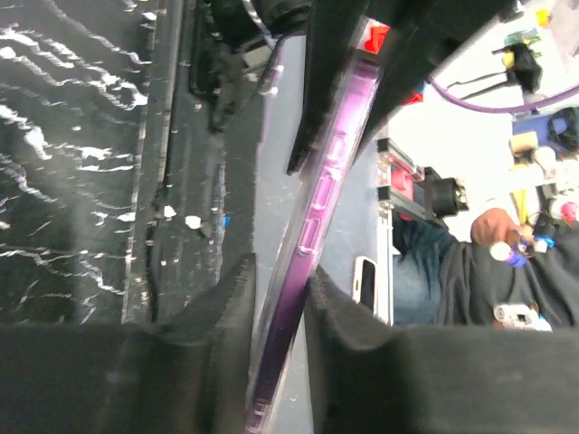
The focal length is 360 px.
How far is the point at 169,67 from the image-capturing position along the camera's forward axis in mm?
329

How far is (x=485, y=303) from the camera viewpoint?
876 mm

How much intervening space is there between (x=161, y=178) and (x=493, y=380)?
0.327 m

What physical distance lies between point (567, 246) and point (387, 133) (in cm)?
54.0

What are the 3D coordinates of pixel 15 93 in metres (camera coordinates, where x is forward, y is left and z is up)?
(0.235, 0.180, 0.085)

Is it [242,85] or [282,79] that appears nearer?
[242,85]

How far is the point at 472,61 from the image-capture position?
6.650 feet

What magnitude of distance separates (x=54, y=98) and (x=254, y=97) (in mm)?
234

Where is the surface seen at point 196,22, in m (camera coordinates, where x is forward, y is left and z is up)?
(0.366, 0.090, 0.206)

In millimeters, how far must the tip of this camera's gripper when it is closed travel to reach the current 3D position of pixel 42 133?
209

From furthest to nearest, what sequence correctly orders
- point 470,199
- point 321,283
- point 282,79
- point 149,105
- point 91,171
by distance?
1. point 470,199
2. point 282,79
3. point 149,105
4. point 91,171
5. point 321,283

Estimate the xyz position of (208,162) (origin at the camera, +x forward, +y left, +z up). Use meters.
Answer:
(0.372, 0.078, 0.060)

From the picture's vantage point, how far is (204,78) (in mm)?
367

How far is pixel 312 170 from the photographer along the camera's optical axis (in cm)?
11.2

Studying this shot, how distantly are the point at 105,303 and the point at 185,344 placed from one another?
268mm

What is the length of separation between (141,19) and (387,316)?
0.662 m

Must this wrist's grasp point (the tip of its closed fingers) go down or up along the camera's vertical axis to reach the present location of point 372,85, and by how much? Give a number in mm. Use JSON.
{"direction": "up", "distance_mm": 60}

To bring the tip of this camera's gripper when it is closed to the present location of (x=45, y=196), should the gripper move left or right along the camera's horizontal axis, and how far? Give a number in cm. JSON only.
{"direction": "left", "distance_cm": 16.4}

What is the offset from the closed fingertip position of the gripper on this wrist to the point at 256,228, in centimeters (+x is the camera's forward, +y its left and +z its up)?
(27.3, 3.0, 0.8)

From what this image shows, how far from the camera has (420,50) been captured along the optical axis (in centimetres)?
10.5

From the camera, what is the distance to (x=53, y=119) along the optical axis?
25.3cm

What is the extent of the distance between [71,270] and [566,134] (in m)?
2.283

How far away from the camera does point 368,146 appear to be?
0.724m

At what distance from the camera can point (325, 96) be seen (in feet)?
0.417

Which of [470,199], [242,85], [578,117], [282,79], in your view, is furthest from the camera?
[578,117]

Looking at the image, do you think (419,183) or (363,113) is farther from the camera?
(419,183)

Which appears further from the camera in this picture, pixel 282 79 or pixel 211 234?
pixel 282 79
